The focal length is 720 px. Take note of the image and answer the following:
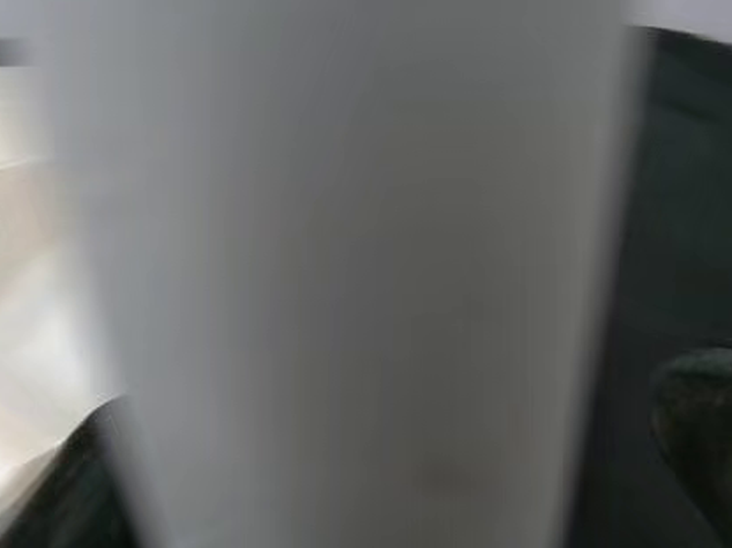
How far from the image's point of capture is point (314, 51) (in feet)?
0.169

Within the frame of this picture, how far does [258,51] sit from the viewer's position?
0.168ft

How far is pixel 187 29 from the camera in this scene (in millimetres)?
50

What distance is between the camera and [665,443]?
9.2cm

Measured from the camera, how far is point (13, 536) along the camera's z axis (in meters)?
0.063

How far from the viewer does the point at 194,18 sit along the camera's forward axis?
0.050m

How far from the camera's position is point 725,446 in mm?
79

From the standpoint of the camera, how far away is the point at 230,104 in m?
0.052

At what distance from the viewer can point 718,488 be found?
7.9 cm
